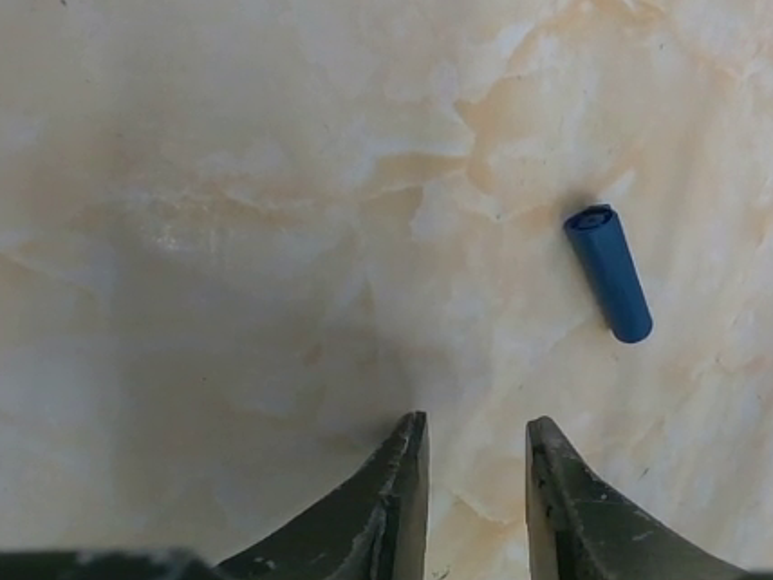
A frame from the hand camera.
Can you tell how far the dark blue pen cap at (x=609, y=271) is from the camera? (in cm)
approximately 17.1 centimeters
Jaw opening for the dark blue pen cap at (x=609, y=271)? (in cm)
approximately 1.2 centimeters
